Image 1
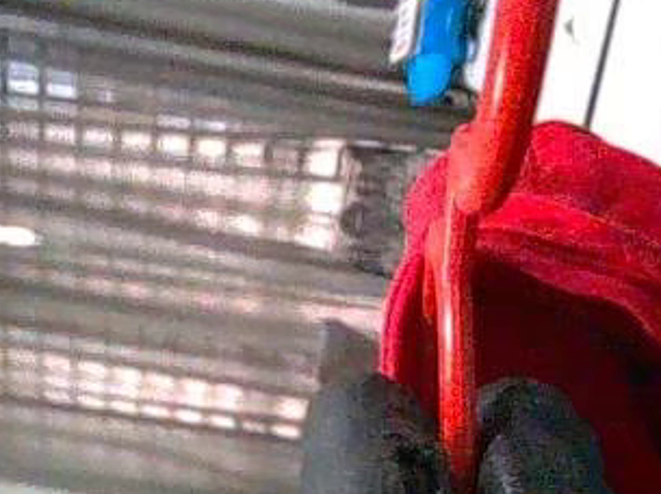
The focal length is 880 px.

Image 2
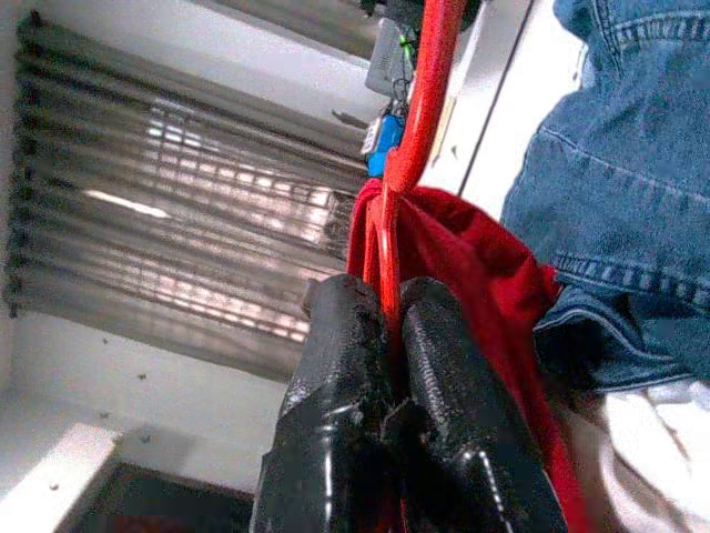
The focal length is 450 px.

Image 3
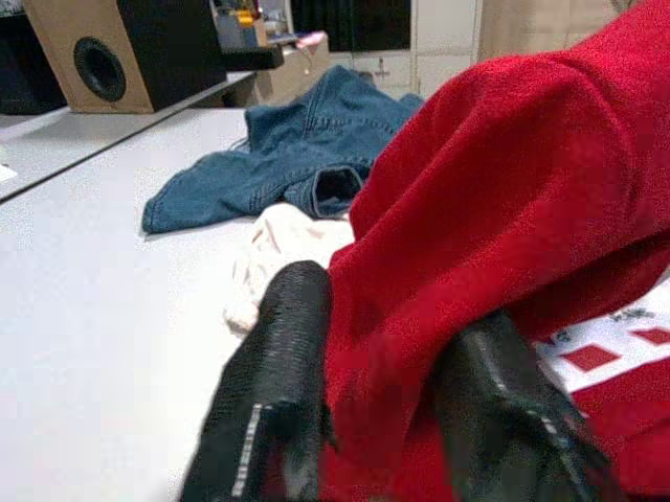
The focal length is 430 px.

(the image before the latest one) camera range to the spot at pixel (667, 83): 0.199 metres
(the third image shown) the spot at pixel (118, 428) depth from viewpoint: 0.249 metres
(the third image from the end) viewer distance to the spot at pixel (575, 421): 0.079 metres
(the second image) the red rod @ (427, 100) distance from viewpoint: 0.072 metres
